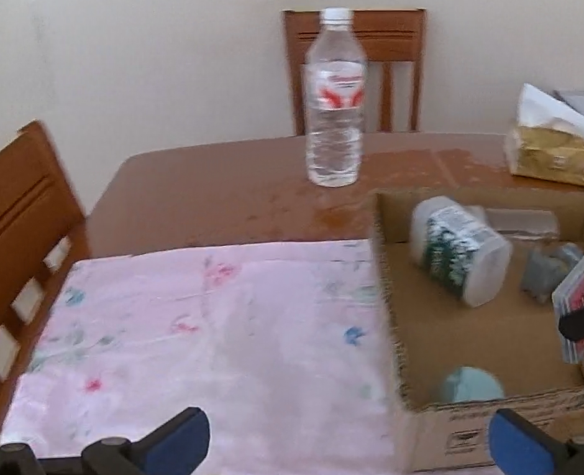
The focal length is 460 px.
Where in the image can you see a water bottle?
(333, 104)

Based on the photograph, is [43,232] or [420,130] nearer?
[43,232]

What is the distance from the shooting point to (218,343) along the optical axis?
0.367 m

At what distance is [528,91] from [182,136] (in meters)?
1.049

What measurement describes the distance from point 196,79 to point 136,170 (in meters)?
0.695

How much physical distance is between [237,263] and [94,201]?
1.199 m

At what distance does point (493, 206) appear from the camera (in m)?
0.416

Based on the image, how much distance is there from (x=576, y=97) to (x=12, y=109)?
1.785 meters

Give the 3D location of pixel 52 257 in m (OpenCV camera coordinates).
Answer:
(-0.312, 0.016, 0.544)

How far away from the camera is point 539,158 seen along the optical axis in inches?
21.91

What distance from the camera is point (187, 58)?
4.046 feet

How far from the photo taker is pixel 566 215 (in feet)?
1.377

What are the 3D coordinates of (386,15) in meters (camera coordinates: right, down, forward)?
(0.236, -0.612, 1.140)

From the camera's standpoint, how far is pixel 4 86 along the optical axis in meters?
1.221

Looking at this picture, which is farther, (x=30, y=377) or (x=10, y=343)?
(x=10, y=343)

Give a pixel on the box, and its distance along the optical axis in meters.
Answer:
[560,415], 0.223 meters

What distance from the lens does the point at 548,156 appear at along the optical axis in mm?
552

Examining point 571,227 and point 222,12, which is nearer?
point 571,227

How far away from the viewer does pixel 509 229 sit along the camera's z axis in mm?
392
